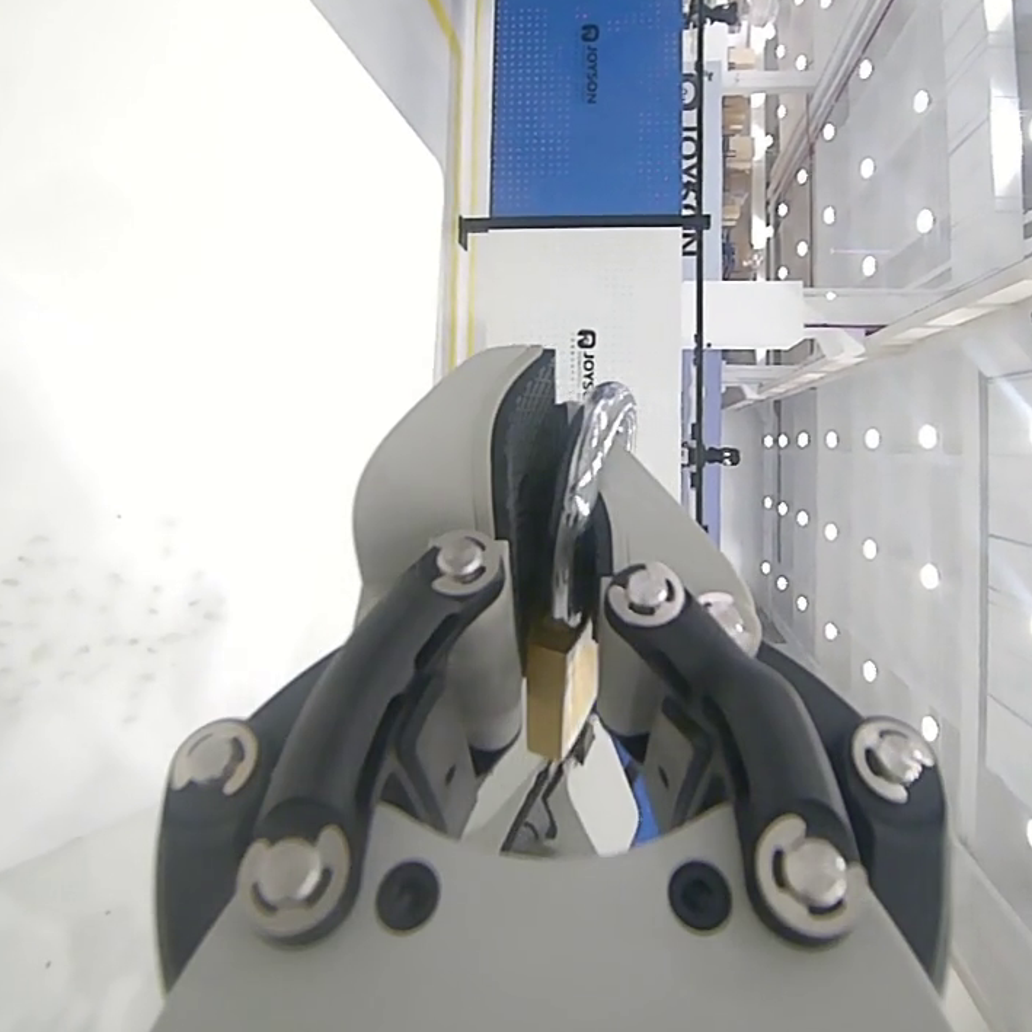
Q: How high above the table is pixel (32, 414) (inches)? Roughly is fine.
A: 0
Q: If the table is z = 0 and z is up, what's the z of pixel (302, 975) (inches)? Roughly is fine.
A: 8
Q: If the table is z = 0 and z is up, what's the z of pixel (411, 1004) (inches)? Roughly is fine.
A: 8
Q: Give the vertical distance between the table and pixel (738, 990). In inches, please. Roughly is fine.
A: 9
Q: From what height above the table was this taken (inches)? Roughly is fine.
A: 9
